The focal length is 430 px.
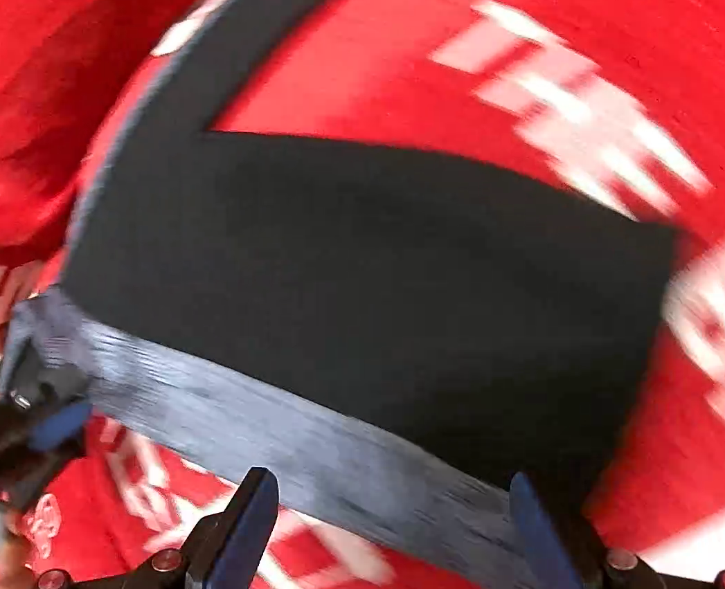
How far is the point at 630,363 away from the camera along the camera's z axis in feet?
0.38

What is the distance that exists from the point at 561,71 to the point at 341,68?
0.10m

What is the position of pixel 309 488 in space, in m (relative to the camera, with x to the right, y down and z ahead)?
(-0.023, 0.080, 0.163)

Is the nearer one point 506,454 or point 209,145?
point 506,454

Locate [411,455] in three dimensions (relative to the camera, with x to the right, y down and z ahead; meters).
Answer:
(0.017, 0.056, 0.141)

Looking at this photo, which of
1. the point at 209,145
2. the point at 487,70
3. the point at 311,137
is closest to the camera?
the point at 487,70

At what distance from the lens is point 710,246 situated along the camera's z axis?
106 millimetres

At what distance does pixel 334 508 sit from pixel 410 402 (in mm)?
59

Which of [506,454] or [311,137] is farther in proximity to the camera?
[311,137]

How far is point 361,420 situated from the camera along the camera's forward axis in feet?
0.50

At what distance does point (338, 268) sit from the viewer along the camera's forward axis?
16.7 cm

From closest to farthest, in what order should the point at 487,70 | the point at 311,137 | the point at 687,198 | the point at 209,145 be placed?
the point at 687,198 → the point at 487,70 → the point at 311,137 → the point at 209,145

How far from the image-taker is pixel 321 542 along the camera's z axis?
17.1 centimetres

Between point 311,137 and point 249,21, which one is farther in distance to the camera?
point 249,21

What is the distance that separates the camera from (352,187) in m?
0.17

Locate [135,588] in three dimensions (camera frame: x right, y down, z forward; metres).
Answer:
(-0.047, 0.055, 0.060)

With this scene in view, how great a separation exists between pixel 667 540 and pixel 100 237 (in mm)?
379

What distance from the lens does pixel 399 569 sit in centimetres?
15.5

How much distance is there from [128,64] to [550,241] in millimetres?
444

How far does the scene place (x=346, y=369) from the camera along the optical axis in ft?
0.52

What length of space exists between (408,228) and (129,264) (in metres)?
0.19

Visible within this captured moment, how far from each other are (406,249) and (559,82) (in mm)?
88

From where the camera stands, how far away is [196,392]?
0.19m
